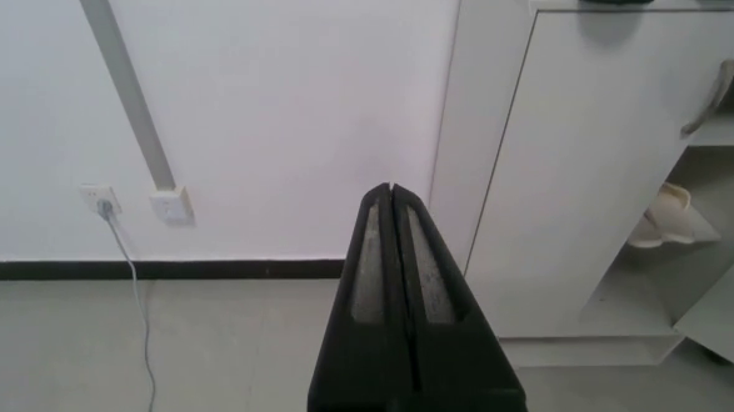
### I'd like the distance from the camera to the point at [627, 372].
From the viewpoint of this photo, the point at [627, 372] is 775 mm away.

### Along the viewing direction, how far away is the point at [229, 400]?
From the look of it, the point at [229, 400] is 688 mm from the camera.

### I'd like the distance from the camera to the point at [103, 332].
Relative to the camera, the point at [103, 332] sits at a depth of 755 mm.

